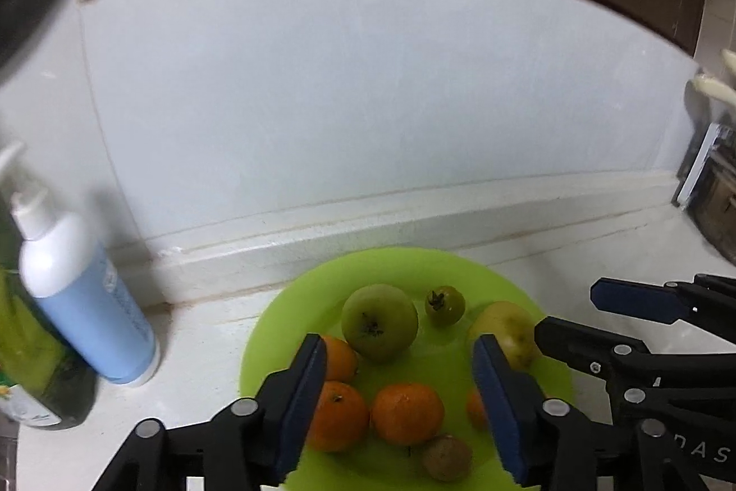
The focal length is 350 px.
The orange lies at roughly 6.6 inches from the camera.
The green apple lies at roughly 8.1 inches from the camera.
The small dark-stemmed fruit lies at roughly 9.4 inches from the camera.
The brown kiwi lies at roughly 6.3 inches from the camera.
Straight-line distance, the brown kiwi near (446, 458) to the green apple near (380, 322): 3.5 inches.
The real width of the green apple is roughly 2.0 inches.
